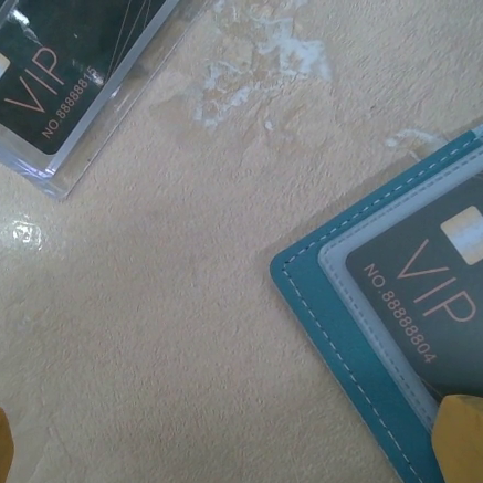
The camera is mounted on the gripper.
<question>To look directly at the dark card at 466,282, should a person facing the camera head-on turn right or left?
1) right
2) left</question>
<answer>2</answer>
<question>If I poke the dark card at 466,282 on its right side, will it slide toward the centre of the photo?
1) no
2) yes</question>
<answer>2</answer>
<question>To tow the wallet at 430,293 toward the nearer side edge of the picture, do you pull it left?
1) yes
2) no</question>
<answer>2</answer>
